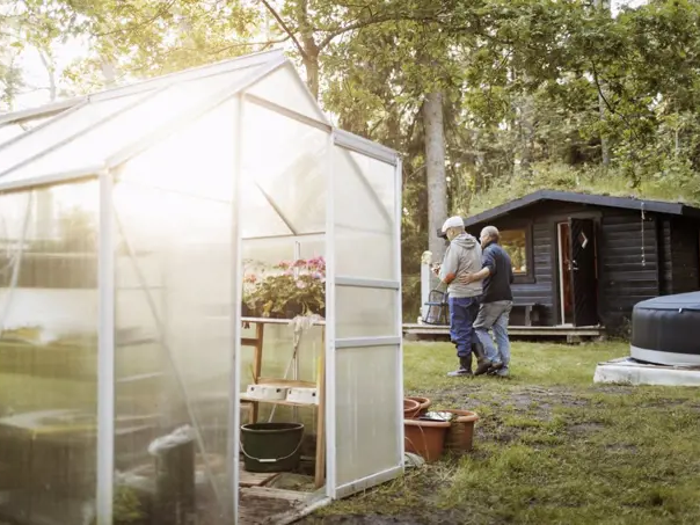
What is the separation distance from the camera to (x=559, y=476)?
16.0ft

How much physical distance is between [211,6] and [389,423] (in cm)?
689

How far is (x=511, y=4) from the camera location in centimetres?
730

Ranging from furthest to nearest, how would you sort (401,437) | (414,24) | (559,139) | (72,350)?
(559,139), (414,24), (401,437), (72,350)

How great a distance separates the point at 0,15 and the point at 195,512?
692 centimetres

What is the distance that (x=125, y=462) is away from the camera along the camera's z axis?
10.3 ft

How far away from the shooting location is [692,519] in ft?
13.2

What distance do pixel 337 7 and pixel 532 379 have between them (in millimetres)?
4747

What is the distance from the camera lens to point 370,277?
192 inches

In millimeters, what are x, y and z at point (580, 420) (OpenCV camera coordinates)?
(1976, 1354, 6598)

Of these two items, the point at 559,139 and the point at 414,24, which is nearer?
the point at 414,24

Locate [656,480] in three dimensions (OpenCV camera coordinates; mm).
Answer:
(1892, 1345, 4749)

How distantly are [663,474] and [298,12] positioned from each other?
5.55 m

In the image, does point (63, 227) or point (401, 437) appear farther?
point (401, 437)

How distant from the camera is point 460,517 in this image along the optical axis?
415 centimetres

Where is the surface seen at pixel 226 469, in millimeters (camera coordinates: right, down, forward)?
(-596, 1001, 3684)

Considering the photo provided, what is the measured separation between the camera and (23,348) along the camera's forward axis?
3.35 metres

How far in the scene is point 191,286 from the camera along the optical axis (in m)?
3.58

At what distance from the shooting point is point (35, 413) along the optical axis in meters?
3.31

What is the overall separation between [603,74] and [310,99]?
452 centimetres

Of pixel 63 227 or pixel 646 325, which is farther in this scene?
pixel 646 325

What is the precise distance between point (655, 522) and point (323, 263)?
2.53 metres

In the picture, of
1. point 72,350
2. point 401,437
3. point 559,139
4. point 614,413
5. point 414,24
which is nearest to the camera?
point 72,350
